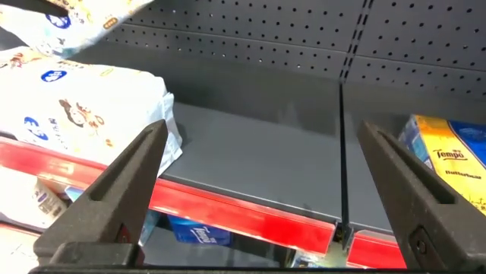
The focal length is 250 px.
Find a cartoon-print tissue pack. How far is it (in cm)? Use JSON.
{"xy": [78, 107], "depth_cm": 24.7}
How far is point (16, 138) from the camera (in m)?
0.311
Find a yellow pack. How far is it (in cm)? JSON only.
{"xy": [446, 143], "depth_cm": 29.2}
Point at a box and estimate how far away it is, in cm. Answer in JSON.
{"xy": [193, 232], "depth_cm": 65.0}
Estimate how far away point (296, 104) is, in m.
0.413
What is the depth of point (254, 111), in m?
0.398
